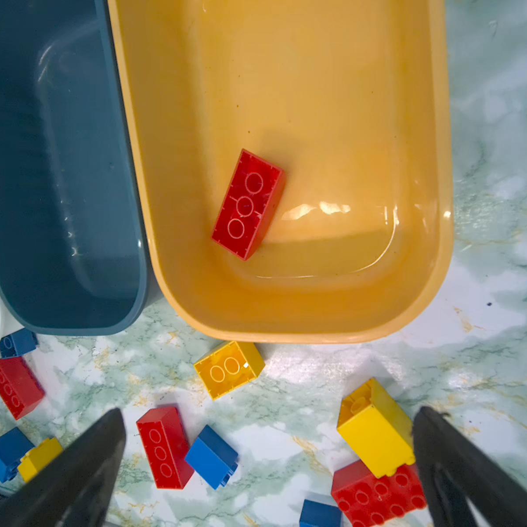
Which of the studs-up red brick at (371, 500) or the red lego at (254, 193) would a ball rolled straight from the camera at constant speed hit first, if aimed at each in turn?
The studs-up red brick.
Looking from the bottom of the picture upward, is the studs-up red brick at (371, 500) seen later than the red lego at (254, 193)?
No.
Sorting the red lego at (254, 193) and the studs-up red brick at (371, 500) by pixel row counted from the top, largest first, which ends up first in the list: the studs-up red brick at (371, 500) or the red lego at (254, 193)?
The studs-up red brick.
A robot must accept the correct claim about distance to the camera. Which does it accept: the studs-up red brick at (371, 500) is nearer or the yellow lego at (374, 425) is nearer?
The studs-up red brick is nearer.
Does the yellow lego at (374, 425) appear somewhere other than right of the photo's centre?
No.
To approach the yellow lego at (374, 425) from the side facing the red lego at (254, 193), do I come in from the right or left, in the camera view?
Left.
